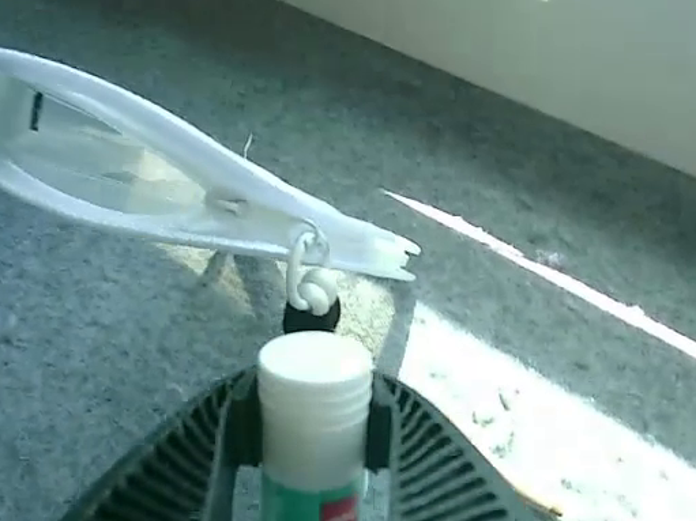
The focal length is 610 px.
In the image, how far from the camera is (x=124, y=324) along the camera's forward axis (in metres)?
0.32

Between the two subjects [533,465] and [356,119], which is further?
[356,119]

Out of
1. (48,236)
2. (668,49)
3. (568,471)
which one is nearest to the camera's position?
(568,471)

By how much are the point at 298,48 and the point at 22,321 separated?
33.1 centimetres

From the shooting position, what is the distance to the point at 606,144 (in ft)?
1.54

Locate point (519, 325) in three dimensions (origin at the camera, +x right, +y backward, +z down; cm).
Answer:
(9.5, -34.3, 3.6)

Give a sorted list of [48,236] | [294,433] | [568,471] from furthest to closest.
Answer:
1. [48,236]
2. [568,471]
3. [294,433]

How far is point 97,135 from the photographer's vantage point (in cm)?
20.8

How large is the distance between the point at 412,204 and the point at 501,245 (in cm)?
6.4

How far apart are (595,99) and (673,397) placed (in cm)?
24.1

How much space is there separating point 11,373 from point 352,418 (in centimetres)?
24.6

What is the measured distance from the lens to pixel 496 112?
0.49m

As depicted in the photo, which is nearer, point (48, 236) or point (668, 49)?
point (48, 236)

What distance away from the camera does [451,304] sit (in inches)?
13.77

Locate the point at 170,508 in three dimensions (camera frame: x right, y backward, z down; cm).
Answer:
(-2.5, -8.7, 3.6)

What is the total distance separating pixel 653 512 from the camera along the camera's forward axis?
0.28 m

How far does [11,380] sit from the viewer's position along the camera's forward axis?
29.4 centimetres

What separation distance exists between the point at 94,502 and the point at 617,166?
1.462 ft

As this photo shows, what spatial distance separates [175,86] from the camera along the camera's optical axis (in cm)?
47.8

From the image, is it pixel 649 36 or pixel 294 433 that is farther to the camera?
pixel 649 36

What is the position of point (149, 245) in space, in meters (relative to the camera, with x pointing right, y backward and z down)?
(-0.117, -0.361, -0.009)

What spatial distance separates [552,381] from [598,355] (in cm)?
3.4

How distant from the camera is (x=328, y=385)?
0.11m
